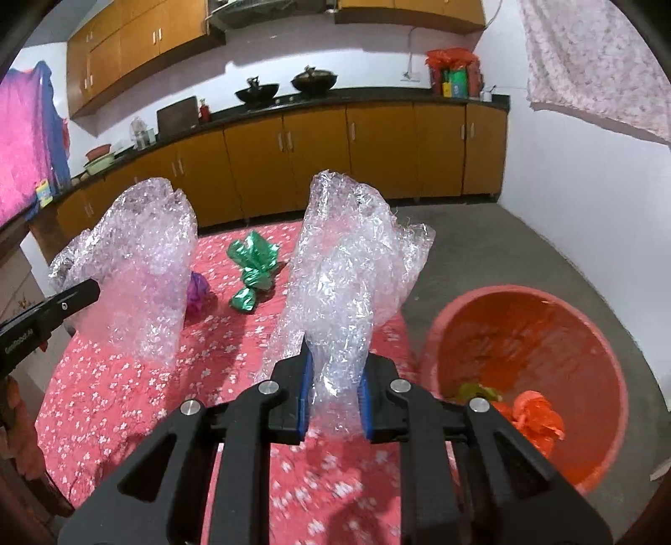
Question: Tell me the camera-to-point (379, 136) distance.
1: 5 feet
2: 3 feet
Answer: 1

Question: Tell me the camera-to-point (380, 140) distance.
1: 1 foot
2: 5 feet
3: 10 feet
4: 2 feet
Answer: 2

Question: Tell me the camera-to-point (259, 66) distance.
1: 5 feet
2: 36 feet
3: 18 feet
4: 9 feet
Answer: 1

